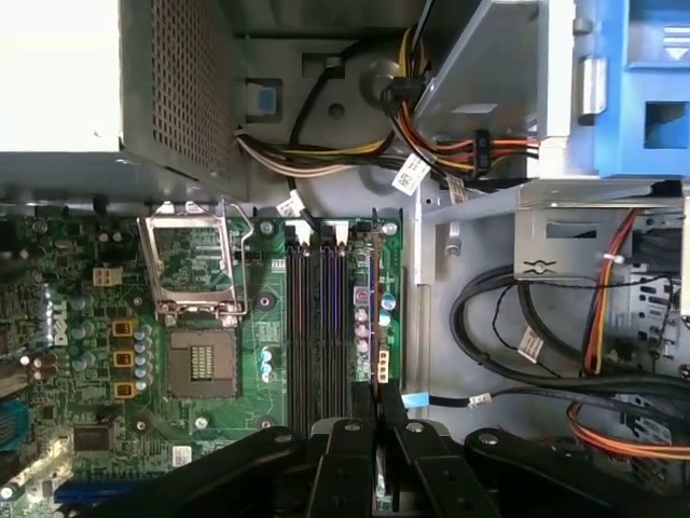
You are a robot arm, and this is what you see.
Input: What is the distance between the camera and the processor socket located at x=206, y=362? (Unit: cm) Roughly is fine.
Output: 25
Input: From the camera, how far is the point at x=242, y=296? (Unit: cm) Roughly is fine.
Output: 25
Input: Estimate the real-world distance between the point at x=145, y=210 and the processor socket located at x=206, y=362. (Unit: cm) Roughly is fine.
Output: 10
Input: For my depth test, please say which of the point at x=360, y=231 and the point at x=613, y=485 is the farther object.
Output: point at x=360, y=231
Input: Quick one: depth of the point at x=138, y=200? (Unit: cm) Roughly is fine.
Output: 24
